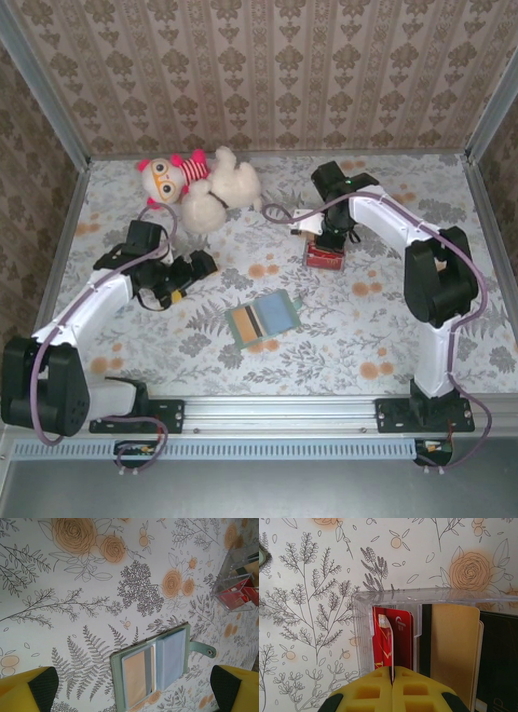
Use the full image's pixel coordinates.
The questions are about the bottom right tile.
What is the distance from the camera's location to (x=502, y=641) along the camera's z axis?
3.86 inches

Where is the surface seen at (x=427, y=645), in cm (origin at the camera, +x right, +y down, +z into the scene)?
(2.9, 2.4, 12.4)

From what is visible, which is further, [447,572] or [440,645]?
[447,572]

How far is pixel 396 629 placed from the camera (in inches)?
4.47

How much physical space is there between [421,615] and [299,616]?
0.113 meters

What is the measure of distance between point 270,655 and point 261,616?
0.129 feet

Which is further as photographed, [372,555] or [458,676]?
[372,555]

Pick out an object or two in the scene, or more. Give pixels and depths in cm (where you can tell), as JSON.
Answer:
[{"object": "dark card", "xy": [497, 655], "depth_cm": 10.1}, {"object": "desk", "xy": [307, 566], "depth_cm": 13.8}, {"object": "tan card", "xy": [455, 647], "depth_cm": 10.5}, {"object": "red card", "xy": [400, 639], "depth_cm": 11.2}, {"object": "clear box", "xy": [363, 635]}]

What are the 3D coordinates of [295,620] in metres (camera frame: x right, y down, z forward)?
(-0.089, 0.005, 0.148)

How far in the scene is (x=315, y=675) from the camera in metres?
0.164

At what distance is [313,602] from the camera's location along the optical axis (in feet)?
0.478

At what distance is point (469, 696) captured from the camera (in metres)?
0.106

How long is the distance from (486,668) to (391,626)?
0.238 feet

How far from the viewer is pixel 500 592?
0.522 feet

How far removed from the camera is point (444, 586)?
15.2 cm

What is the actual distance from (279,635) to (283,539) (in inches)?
3.43

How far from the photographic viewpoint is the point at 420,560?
0.145 m
